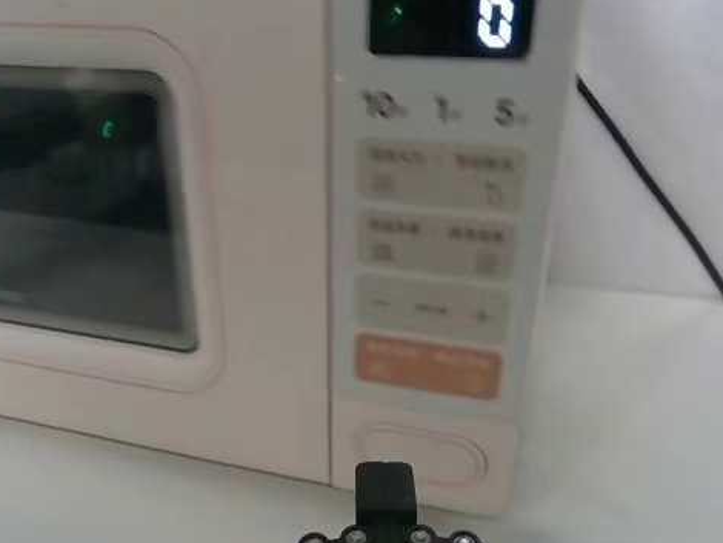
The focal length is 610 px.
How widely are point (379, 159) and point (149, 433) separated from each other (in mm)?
190

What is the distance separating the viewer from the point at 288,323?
0.823ft

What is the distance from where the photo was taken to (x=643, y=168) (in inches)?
18.57

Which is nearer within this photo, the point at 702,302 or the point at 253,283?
the point at 253,283

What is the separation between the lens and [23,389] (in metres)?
0.316

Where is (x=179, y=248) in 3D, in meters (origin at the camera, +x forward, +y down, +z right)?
(0.253, -0.010, -0.077)

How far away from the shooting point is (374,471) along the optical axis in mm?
161

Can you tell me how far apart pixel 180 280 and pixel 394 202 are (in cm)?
10.4

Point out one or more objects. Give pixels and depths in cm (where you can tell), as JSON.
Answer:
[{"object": "button", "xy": [419, 456]}, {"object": "display", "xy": [454, 22], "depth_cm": 18.8}, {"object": "orange key", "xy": [426, 366], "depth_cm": 24.2}, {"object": "black cable", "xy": [651, 189]}]

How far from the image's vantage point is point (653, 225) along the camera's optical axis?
49.1 centimetres

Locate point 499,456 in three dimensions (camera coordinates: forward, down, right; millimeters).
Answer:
(253, 77, 57)

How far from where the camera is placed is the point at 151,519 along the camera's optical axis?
283 millimetres

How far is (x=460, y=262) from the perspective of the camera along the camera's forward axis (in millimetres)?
221

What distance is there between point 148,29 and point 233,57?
3.3 centimetres

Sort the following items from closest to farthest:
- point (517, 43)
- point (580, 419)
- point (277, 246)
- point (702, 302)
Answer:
point (517, 43) < point (277, 246) < point (580, 419) < point (702, 302)

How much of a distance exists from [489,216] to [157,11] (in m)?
0.136

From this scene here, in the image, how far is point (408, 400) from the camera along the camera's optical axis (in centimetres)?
25.1

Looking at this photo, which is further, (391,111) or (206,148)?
(206,148)
